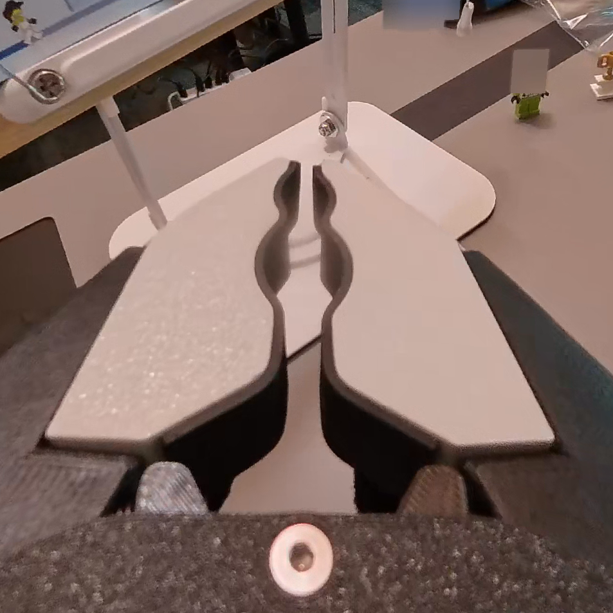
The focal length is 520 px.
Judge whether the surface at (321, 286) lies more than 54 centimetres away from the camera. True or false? False.
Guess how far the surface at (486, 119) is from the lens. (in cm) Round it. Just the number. 36
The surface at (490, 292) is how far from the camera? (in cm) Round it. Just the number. 9
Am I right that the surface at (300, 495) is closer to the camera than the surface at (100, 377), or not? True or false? False.
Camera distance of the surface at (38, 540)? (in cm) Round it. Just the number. 6
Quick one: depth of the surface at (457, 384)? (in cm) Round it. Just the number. 7
